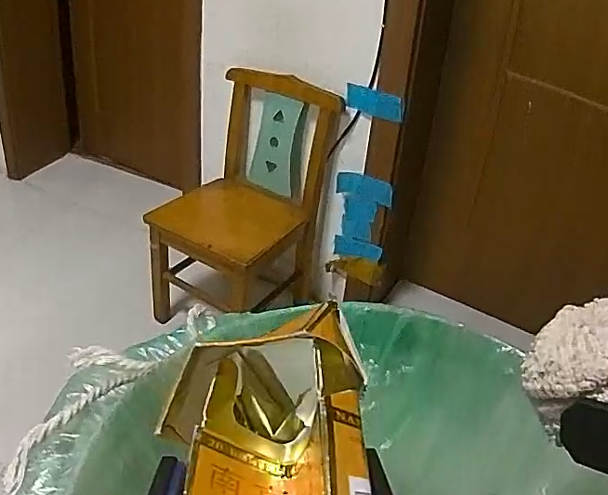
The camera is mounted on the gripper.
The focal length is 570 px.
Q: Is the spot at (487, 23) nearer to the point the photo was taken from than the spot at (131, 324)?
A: yes
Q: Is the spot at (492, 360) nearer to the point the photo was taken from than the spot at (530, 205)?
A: yes
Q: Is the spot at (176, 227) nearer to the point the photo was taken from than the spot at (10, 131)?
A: yes
